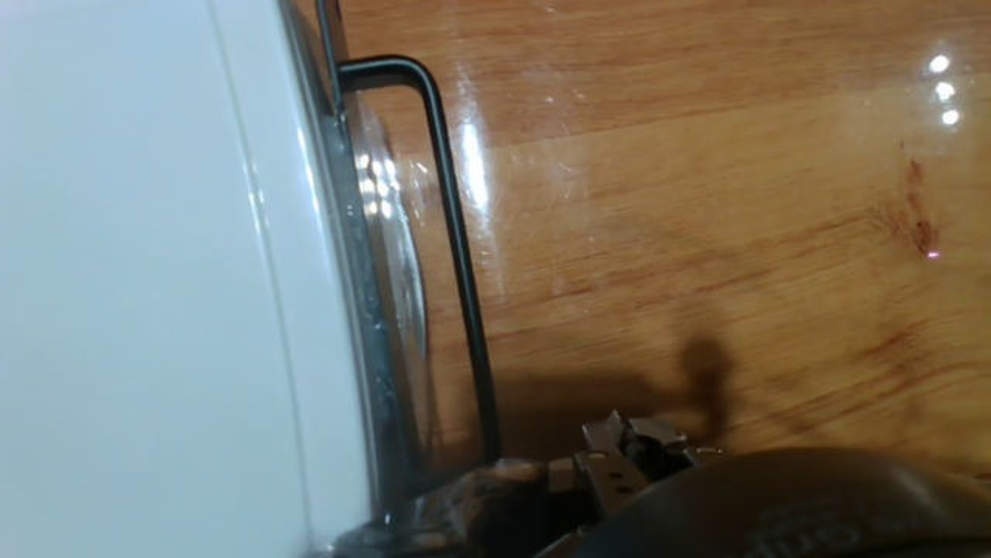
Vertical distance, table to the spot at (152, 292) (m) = 0.201
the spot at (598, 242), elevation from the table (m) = 0.000
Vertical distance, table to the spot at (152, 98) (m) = 0.200
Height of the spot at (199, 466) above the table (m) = 0.201
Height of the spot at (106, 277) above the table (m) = 0.201
